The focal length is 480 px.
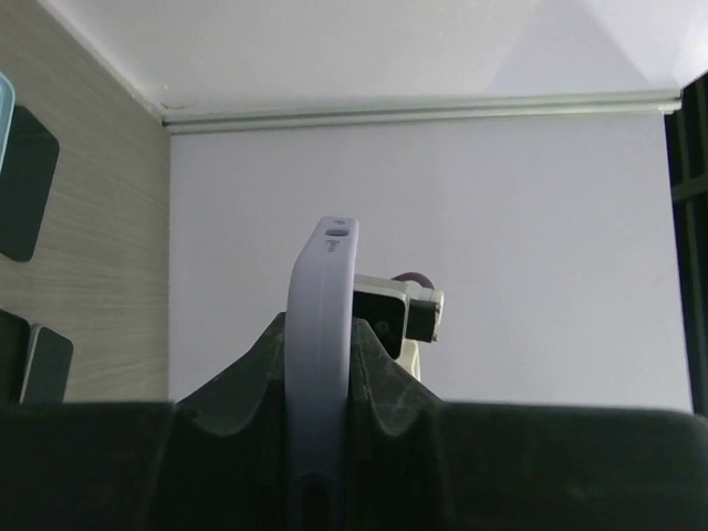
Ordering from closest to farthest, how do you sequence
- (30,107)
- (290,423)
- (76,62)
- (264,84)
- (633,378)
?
(290,423) → (30,107) → (76,62) → (264,84) → (633,378)

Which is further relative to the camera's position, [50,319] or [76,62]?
[76,62]

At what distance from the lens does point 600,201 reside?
2.985 feet

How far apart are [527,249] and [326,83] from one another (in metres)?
0.47

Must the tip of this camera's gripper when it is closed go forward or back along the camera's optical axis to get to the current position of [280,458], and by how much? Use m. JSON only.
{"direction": "back", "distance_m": 0.064}

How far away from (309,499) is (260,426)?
0.096 feet

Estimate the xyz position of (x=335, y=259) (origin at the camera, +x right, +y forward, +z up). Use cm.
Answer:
(-0.4, 10.2, 0.1)

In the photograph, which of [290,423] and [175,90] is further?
[175,90]

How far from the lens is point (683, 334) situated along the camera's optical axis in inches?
35.04

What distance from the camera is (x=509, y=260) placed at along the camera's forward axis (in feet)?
2.94

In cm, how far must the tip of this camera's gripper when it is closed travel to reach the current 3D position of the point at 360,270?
74.1

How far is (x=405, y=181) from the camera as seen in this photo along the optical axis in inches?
35.77

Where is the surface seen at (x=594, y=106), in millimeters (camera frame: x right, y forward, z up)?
(437, 896, 290)

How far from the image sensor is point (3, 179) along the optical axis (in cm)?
42.7

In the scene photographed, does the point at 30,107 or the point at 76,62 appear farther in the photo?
the point at 76,62

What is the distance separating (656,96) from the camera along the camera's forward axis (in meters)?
0.90

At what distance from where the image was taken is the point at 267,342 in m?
0.12

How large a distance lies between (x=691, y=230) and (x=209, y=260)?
266.5 cm

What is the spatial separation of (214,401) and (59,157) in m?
0.57

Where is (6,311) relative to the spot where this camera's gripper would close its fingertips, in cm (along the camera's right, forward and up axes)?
(-32.1, 28.4, -2.5)

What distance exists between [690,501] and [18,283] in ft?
1.80

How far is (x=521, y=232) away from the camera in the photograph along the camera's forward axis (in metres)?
0.90

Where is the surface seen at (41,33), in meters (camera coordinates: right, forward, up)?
(-0.341, 0.496, 0.253)

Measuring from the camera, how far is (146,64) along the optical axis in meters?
0.68

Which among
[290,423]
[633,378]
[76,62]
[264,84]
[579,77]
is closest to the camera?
[290,423]

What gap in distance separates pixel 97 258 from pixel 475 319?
2.070 feet

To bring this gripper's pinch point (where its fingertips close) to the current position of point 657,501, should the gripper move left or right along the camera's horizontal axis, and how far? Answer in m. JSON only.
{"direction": "right", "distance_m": 0.032}
